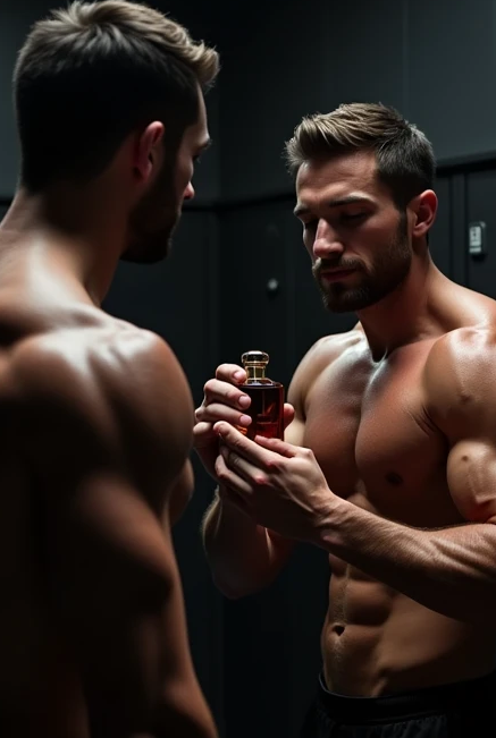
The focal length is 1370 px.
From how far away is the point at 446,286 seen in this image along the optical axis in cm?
239

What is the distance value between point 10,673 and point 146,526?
213mm

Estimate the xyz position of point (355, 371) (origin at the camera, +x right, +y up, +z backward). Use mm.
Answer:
(191, -4, -2416)

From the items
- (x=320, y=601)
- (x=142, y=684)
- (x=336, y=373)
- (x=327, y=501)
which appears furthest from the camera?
(x=320, y=601)

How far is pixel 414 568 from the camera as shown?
6.65 feet

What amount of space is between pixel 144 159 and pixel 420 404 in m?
0.90

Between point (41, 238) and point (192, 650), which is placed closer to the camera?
point (41, 238)

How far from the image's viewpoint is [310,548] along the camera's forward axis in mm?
3906

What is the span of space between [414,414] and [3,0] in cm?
247

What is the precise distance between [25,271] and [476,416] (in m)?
0.93

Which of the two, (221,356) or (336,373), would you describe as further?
(221,356)

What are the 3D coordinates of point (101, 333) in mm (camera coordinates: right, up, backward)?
(-143, 34, -1342)

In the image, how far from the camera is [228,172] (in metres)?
4.42

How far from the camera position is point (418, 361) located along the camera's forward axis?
2.28 metres

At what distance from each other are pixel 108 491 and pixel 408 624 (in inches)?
40.4

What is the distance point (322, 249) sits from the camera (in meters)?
2.31

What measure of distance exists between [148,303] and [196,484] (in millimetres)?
595

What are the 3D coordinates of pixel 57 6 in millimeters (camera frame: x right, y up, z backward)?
(-585, 1115, -4250)

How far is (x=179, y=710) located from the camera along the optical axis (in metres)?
1.32

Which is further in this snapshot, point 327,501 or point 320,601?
point 320,601

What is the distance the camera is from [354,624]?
88.9 inches

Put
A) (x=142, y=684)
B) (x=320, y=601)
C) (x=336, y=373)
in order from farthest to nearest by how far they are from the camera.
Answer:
1. (x=320, y=601)
2. (x=336, y=373)
3. (x=142, y=684)

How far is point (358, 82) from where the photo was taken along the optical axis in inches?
150
